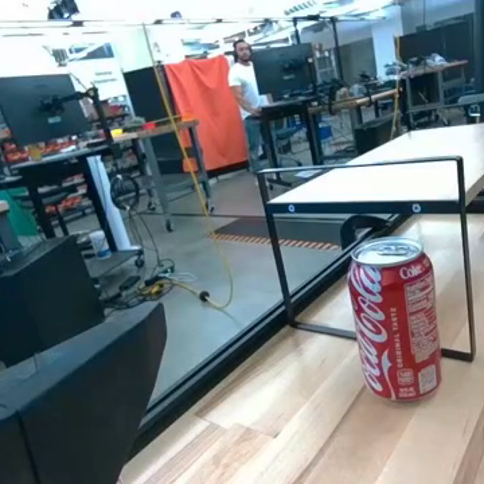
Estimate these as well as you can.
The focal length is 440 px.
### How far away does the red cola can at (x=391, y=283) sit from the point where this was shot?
30.9 centimeters

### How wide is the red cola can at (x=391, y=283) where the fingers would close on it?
6.0 centimeters

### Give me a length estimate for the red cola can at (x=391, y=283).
12.6 centimeters

